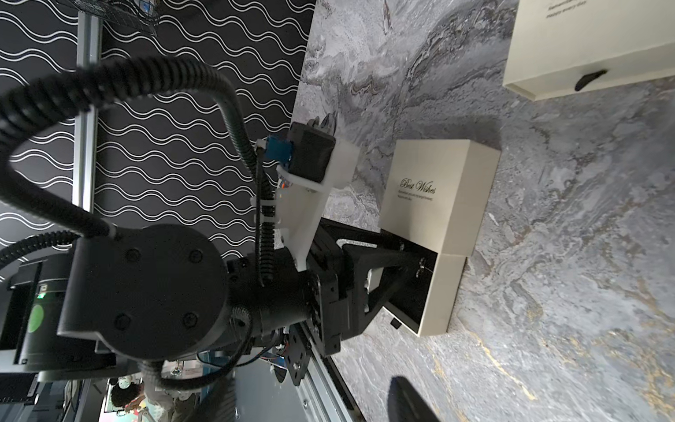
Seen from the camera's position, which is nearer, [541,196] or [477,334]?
[541,196]

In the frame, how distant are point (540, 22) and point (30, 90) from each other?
0.789ft

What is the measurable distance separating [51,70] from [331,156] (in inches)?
25.27

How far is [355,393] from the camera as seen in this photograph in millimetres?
342

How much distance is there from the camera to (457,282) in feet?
0.807

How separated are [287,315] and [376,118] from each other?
259mm

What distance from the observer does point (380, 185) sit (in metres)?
0.356

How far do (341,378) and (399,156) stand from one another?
0.917 ft

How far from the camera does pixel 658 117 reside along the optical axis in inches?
6.64

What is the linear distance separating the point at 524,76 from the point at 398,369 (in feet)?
0.812

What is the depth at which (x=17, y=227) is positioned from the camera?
1.754ft

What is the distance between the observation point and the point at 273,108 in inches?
27.93

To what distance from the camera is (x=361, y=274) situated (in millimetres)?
224

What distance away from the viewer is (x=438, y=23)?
0.311 m

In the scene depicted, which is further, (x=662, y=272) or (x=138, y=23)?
(x=138, y=23)

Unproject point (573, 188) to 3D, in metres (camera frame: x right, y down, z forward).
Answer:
(0.143, -0.012, 0.194)

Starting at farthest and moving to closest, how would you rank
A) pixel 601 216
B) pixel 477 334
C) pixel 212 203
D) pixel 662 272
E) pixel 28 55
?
pixel 212 203, pixel 28 55, pixel 477 334, pixel 601 216, pixel 662 272

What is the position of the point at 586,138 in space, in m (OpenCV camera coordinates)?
(0.148, -0.040, 0.192)

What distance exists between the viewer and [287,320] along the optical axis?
21.3cm

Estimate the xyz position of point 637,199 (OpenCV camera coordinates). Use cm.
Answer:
(15.6, -0.5, 16.9)

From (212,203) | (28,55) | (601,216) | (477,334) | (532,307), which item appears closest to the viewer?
(601,216)

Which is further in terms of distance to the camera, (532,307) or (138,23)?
(138,23)

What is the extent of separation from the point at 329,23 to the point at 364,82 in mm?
202
